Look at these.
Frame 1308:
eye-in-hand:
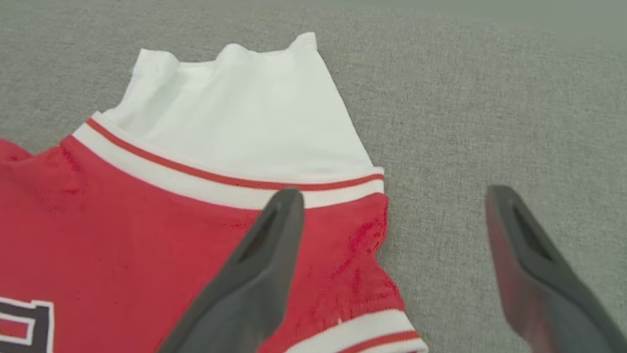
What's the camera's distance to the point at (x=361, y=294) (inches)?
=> Maybe 7.7 inches.
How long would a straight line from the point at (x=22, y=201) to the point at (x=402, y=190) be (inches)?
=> Close to 7.3 inches.
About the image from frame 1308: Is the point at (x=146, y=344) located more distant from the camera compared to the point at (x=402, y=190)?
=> No
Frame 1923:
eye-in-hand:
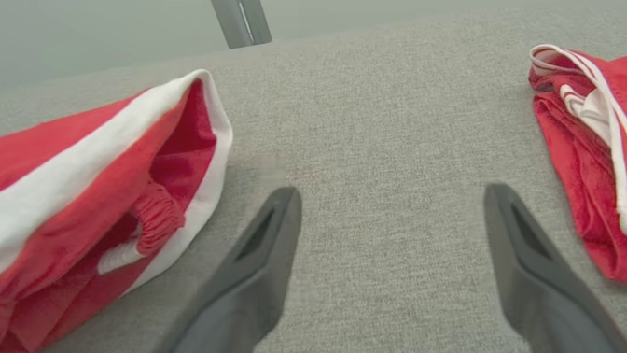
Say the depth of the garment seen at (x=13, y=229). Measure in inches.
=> 6.0 inches from the camera.
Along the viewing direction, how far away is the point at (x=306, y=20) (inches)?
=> Around 29.6 inches.
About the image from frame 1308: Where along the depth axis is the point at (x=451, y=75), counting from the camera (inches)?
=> 11.5 inches, roughly.
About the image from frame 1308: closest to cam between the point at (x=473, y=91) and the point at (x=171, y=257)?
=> That would be the point at (x=171, y=257).
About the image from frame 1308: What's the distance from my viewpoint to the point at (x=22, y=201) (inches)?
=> Its depth is about 9.3 inches.
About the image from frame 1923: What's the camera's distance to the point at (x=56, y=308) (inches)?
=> Estimated at 7.3 inches.
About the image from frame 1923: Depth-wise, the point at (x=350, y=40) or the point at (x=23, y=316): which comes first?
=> The point at (x=23, y=316) is in front.
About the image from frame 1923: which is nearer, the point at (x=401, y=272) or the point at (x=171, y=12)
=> The point at (x=401, y=272) sits closer.
